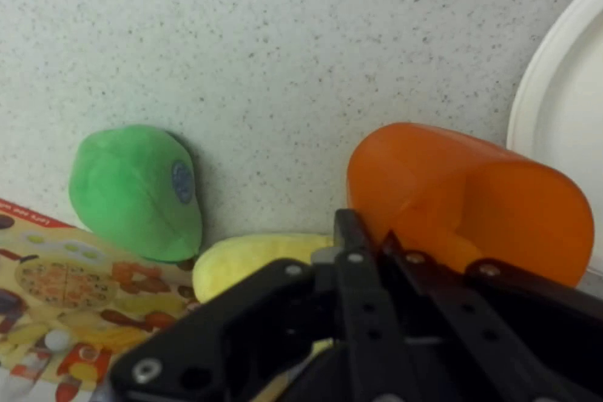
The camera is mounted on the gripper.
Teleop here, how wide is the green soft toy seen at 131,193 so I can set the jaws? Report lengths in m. 0.062m
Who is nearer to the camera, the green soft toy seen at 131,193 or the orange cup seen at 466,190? the orange cup
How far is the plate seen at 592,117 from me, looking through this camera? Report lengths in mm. 212mm
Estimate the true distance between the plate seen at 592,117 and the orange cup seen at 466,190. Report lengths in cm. 10.0cm
